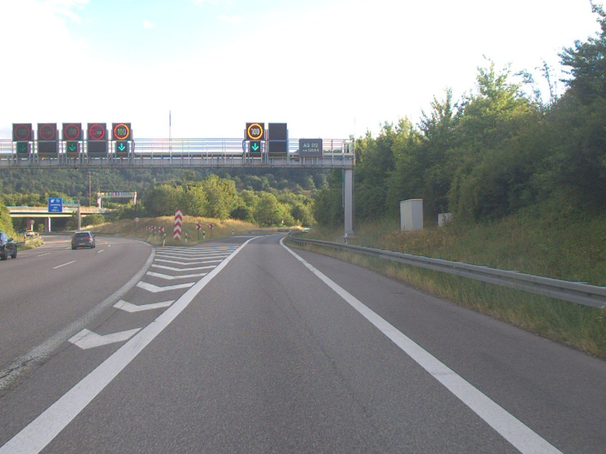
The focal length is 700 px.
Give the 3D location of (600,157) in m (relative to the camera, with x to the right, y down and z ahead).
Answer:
(8.01, -1.78, 19.19)

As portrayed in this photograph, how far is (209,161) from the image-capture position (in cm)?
5217

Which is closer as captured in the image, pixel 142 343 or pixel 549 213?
pixel 142 343

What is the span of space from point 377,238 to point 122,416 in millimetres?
38700

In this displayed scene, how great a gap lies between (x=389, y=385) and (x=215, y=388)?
5.72ft

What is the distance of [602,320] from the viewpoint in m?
10.0

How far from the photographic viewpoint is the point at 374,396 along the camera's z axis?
666 cm

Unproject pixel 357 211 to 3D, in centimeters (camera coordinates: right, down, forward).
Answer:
(481, -136, 6255)

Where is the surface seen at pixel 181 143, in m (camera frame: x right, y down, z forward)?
(-9.16, -6.01, 52.77)

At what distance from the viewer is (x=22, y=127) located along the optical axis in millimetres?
50770

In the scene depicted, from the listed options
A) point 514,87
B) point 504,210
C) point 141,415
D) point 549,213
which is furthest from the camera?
point 514,87

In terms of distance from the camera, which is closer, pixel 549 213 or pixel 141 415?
pixel 141 415

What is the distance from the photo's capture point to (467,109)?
41.8 metres

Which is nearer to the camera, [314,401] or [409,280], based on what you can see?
[314,401]

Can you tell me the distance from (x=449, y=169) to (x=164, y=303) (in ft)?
85.0

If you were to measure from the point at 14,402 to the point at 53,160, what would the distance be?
159 ft

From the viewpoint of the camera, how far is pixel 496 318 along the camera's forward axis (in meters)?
12.9

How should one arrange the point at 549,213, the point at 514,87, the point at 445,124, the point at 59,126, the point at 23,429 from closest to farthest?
the point at 23,429 < the point at 549,213 < the point at 514,87 < the point at 445,124 < the point at 59,126

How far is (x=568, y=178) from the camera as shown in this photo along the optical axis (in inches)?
852

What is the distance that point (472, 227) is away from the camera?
31.2 meters

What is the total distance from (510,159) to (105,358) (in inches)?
948

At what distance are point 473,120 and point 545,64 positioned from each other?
5.92 m

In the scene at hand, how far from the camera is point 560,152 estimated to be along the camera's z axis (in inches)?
880
